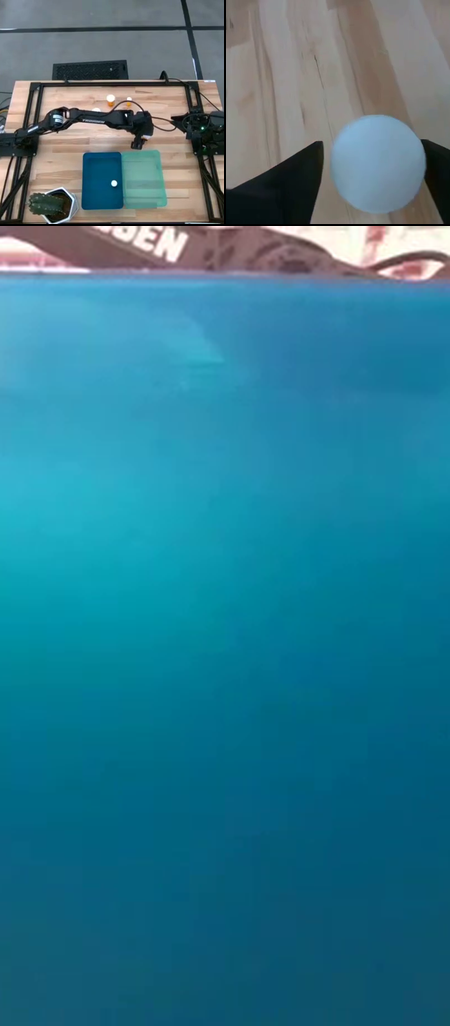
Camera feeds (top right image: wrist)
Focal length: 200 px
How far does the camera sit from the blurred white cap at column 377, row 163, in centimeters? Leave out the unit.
8.5
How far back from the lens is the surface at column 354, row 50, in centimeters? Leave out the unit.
18.6
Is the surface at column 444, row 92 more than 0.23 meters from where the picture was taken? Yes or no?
no
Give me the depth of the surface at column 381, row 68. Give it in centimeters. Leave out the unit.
17.5
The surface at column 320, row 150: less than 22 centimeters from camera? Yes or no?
yes
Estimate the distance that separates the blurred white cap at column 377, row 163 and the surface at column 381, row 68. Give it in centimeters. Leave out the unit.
11.0
